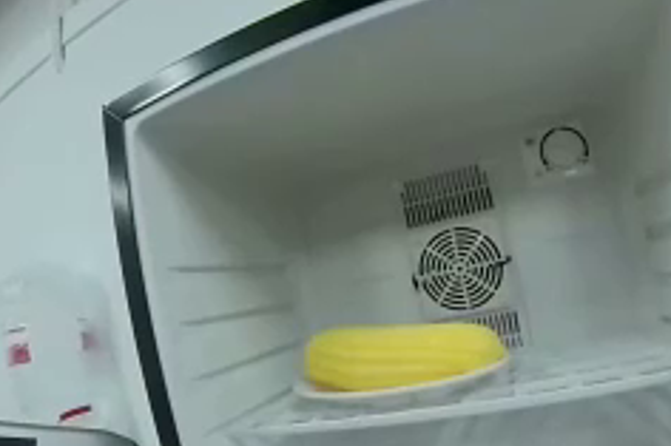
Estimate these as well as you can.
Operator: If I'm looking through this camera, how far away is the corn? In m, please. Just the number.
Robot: 0.307
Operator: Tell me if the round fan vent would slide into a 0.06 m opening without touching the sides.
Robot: no
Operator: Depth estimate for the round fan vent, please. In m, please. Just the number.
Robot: 0.416
